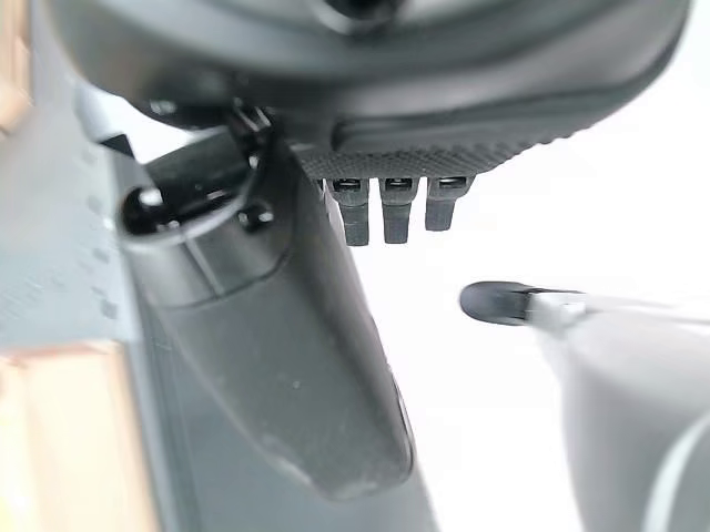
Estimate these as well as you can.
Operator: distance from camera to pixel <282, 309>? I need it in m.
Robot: 0.064 m
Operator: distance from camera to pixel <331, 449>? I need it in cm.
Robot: 8.5 cm
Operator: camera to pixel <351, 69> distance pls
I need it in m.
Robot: 0.046 m
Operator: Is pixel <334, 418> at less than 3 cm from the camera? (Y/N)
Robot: N
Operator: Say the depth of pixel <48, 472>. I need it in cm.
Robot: 20.5 cm
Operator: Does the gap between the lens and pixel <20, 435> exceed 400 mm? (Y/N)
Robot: N
